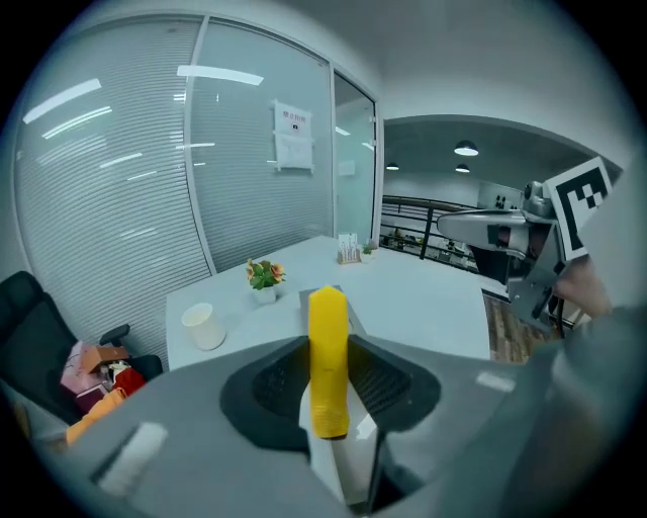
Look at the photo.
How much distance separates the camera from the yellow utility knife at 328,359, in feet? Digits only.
0.3

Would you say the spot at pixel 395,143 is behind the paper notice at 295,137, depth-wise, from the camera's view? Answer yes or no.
Yes

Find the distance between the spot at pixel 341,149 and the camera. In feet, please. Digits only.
4.2

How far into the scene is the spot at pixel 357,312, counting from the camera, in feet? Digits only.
1.4

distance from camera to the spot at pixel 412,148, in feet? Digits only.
13.6

